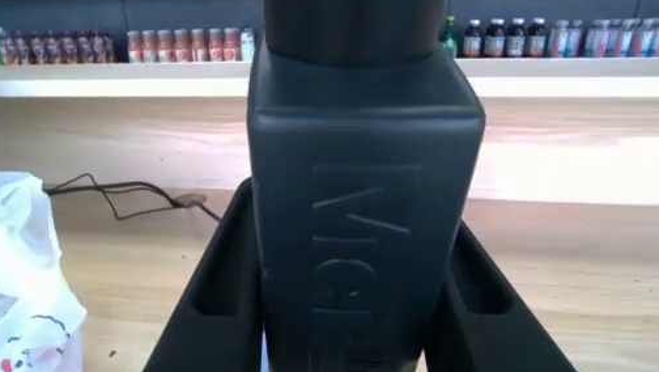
1. What is the distance between the camera and pixel x=151, y=229? Spell it out.
fifty-one centimetres
2. Is pixel x=328, y=321 at less than 4.3 centimetres from the camera? Answer yes or no.
no
3. Camera-to-pixel x=221, y=117 range? Spell it out.
fifty-seven centimetres
4. Distance of pixel x=220, y=15 from the lens? Spell it out.
one hundred ninety-eight centimetres
5. How much more distant than pixel x=502, y=337 is pixel x=517, y=210? Spell it out.
forty-seven centimetres
6. Camera-to-pixel x=330, y=139 range? Spell it out.
six centimetres
7. If you measured straight from pixel x=502, y=337 to pixel x=151, y=229 with a ruler, what would you get? Spell it out.
fifty centimetres
